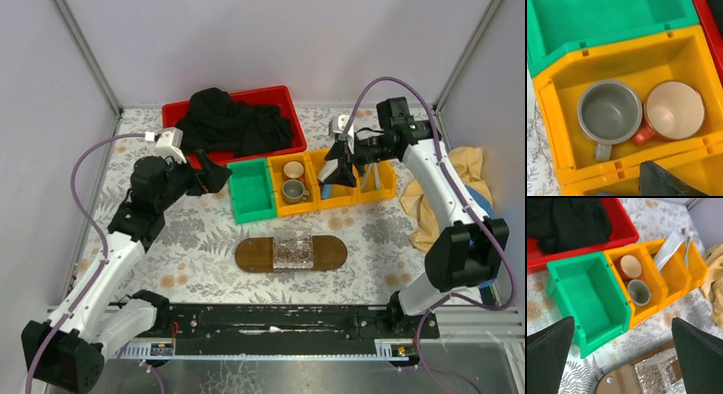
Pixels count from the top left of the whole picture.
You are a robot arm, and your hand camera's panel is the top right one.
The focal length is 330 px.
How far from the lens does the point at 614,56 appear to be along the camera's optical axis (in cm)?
33.2

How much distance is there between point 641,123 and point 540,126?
115 millimetres

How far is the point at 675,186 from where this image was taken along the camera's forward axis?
109 mm

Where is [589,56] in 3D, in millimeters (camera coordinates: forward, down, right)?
(318, -39, -35)

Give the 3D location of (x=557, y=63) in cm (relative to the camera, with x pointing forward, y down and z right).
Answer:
(32.3, -3.4, -6.8)

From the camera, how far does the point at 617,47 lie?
0.327 metres

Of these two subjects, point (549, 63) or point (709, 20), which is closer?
point (549, 63)

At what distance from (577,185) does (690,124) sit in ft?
0.425

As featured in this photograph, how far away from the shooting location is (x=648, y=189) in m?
0.133

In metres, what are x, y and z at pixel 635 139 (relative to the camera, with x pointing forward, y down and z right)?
(0.335, 0.042, 0.009)

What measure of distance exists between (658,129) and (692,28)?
4.23 inches

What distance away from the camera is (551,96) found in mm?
335

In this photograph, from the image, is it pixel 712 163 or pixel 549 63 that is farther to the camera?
pixel 712 163

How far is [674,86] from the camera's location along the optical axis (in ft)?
1.157

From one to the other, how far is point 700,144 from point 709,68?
3.04 inches

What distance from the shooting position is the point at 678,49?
0.373 metres

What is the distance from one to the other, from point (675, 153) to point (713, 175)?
8.0 cm

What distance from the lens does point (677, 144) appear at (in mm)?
314

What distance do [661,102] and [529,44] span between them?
0.512 feet

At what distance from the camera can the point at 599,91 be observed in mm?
343
